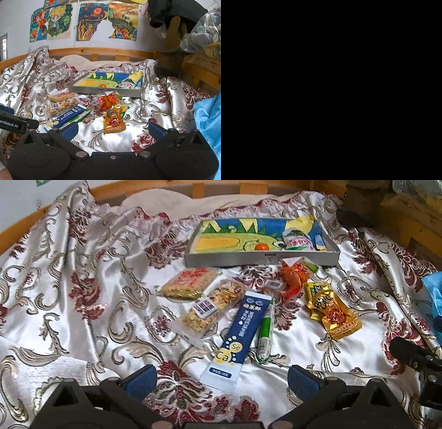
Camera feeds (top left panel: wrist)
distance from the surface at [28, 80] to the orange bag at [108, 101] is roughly four hundred sixty-six millimetres
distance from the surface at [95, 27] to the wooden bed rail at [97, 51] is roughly two hundred twenty-six millimetres
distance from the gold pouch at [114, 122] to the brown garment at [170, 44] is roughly four hundred fifty-one millimetres
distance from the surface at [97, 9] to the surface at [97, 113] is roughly eight hundred seventy-three millimetres
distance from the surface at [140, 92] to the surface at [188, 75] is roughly three hundred four millimetres
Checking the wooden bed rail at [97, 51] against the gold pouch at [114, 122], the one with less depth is the gold pouch.
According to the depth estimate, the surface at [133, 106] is four hundred nine millimetres from the camera.
